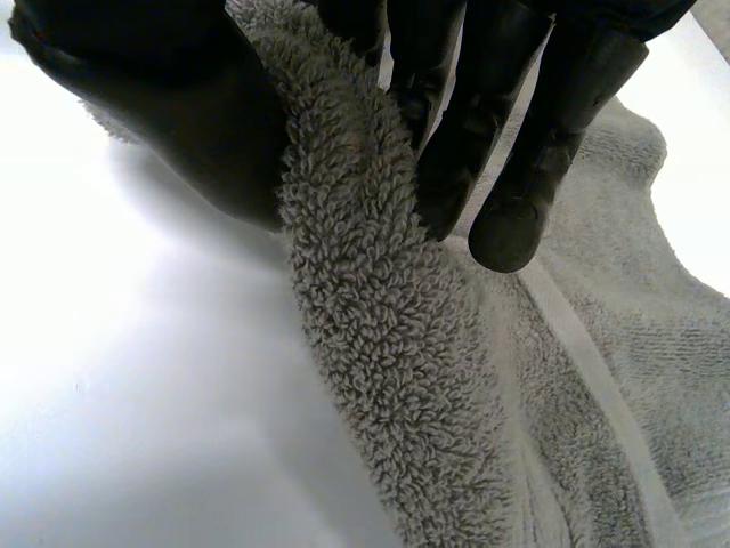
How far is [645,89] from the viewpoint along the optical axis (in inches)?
21.80

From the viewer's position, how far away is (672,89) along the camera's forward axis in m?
0.568

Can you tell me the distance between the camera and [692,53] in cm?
61.5

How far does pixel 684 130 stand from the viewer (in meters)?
0.535

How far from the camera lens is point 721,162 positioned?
0.522m

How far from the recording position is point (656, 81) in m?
0.567
